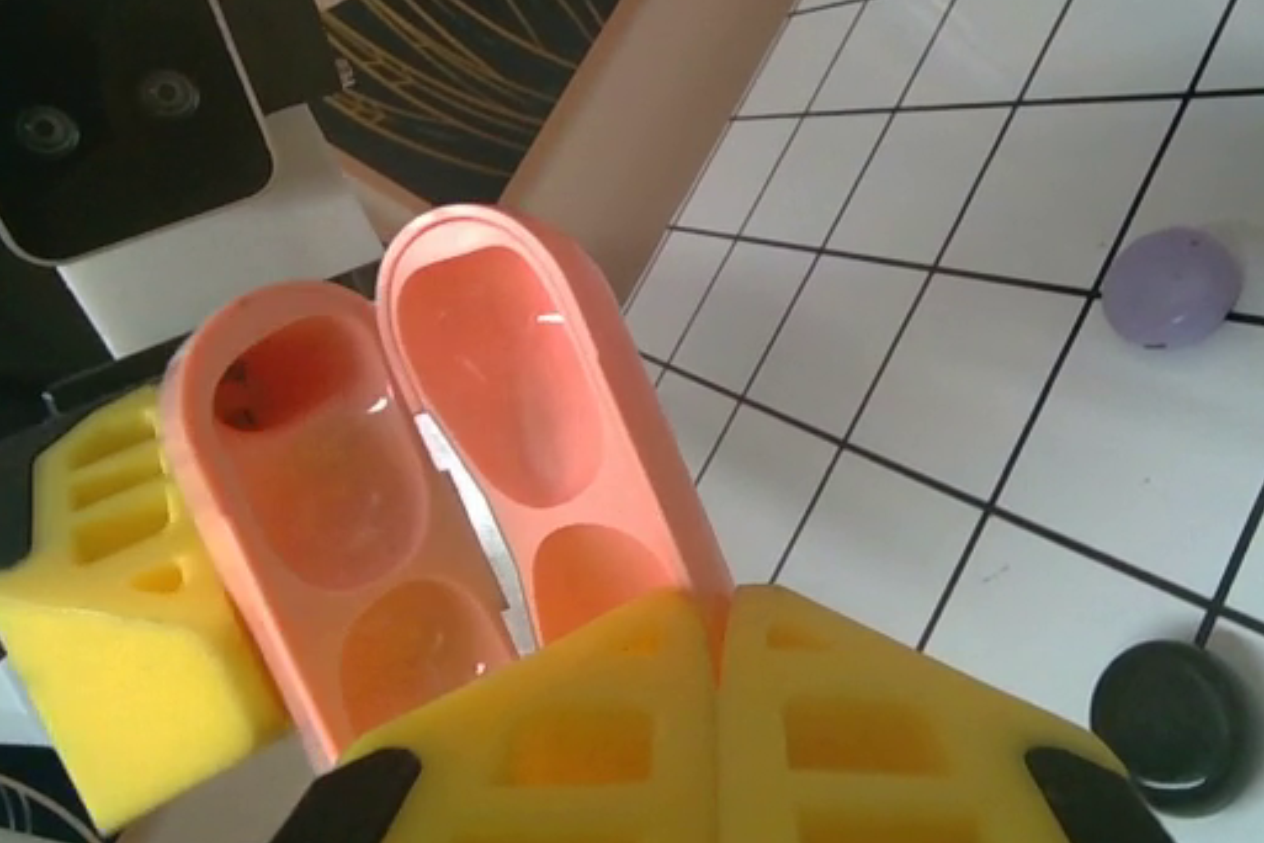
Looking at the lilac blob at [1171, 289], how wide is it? Approximately 48 mm.
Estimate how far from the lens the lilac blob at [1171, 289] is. Estimated at 357 mm.
